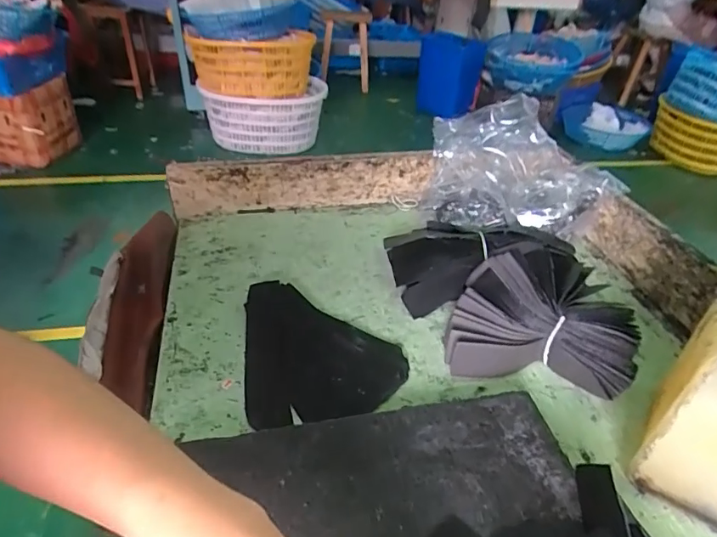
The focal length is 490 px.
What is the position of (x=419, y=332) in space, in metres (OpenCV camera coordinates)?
(0.061, 0.065, 0.493)

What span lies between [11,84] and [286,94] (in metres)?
1.221

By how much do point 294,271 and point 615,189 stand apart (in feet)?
1.337

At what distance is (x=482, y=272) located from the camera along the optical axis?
510mm

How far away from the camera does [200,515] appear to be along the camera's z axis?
21.4 centimetres

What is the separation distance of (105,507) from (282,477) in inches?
5.31

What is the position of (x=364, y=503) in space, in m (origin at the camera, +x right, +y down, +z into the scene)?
(0.004, 0.157, 0.326)

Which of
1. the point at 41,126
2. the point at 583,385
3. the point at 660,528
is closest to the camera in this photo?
the point at 660,528

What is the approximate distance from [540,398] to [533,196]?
10.96 inches

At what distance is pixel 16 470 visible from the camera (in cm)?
25.6

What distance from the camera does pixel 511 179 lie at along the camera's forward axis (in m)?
0.635

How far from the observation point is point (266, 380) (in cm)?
42.9

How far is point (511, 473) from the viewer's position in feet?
1.141

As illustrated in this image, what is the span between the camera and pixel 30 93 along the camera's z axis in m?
2.118

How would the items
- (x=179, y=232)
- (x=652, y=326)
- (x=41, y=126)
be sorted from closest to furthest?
(x=652, y=326) < (x=179, y=232) < (x=41, y=126)

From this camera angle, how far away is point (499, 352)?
0.432m

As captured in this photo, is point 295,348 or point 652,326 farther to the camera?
point 652,326

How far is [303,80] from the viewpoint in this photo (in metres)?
2.650

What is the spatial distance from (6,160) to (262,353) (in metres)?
2.359

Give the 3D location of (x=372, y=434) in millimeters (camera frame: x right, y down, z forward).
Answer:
(11, 126, 369)

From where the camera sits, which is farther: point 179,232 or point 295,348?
point 179,232

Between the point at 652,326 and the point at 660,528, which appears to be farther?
the point at 652,326

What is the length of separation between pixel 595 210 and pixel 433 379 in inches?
12.82
